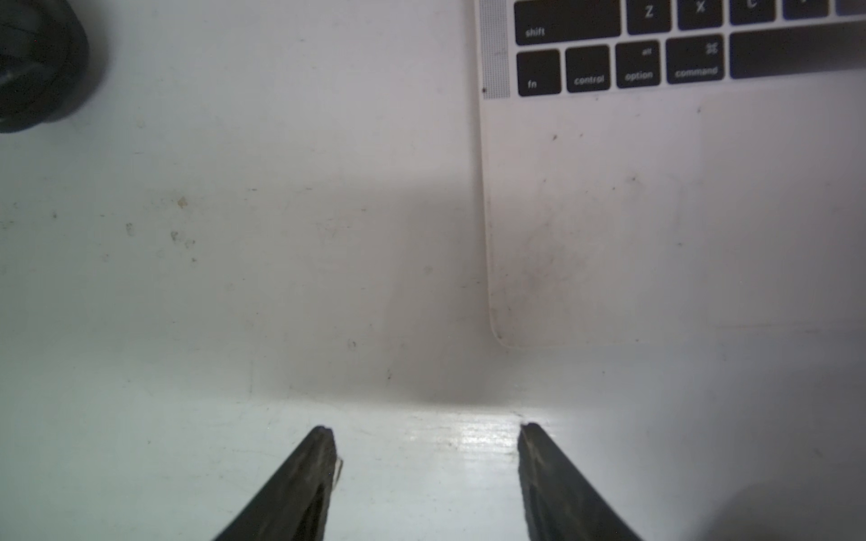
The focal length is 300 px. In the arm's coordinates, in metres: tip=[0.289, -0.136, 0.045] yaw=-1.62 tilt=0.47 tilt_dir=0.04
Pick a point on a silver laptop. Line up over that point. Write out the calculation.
Silver laptop: pixel (674, 119)
Spot straight below the gripper: (432, 390)
Error right in the picture ≈ 0.094 m
Error up in the picture ≈ 0.104 m
Picture right, in the arm's axes = (cos(yaw), sin(yaw)) = (cos(-1.62), sin(-1.62)) = (-0.049, -0.999)
Picture up, in the arm's axes = (-sin(yaw), cos(yaw)) = (0.999, -0.049)
Move = error right × picture right + error up × picture up = 0.094 × (-0.049, -0.999) + 0.104 × (0.999, -0.049) = (0.099, -0.099) m
Target = tip + move = (0.289, -0.136) + (0.099, -0.099) = (0.388, -0.235) m
Length of the move = √(0.099² + (-0.099)²) = 0.140 m
Lined up to begin with (within 0.02 m)? 0.140 ≥ 0.02, so no
